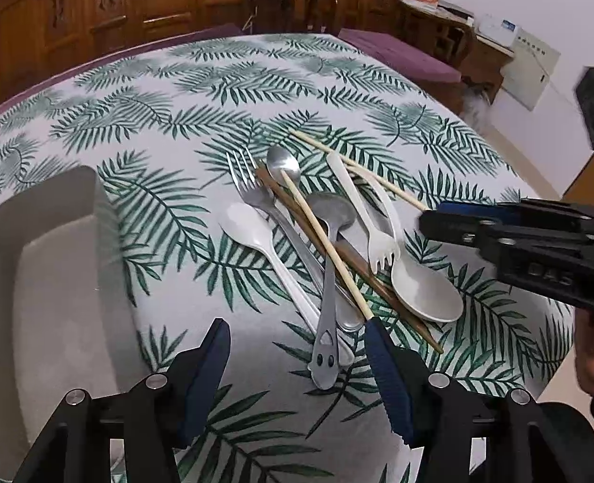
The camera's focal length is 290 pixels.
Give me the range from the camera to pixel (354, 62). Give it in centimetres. Roughly 50.0 cm from the viewpoint.
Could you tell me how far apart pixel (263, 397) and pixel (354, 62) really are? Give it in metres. The distance is about 0.582 m.
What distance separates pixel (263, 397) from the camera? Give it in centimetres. Around 15.3 cm.
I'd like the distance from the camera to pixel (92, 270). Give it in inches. Depth: 7.2 in.
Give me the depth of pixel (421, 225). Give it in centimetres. Close to 18.2 cm.
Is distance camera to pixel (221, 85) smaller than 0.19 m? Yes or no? No.
